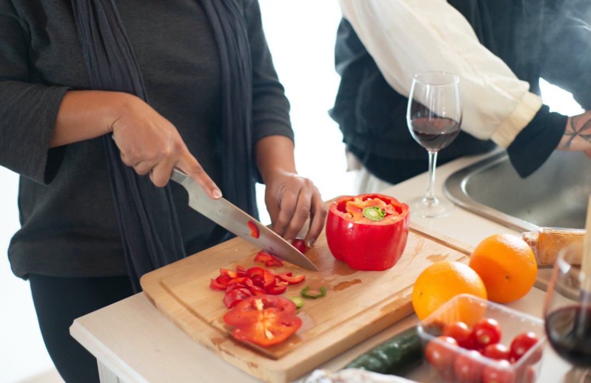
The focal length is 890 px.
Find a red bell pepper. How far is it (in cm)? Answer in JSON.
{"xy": [367, 231], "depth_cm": 102.6}
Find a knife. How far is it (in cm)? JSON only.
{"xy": [240, 222], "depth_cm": 107.2}
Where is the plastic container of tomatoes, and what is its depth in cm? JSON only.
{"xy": [481, 342], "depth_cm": 83.9}
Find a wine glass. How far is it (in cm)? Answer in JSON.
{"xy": [434, 128], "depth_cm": 116.1}
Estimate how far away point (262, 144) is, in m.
1.30
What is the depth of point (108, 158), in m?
1.15
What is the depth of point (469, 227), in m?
1.19
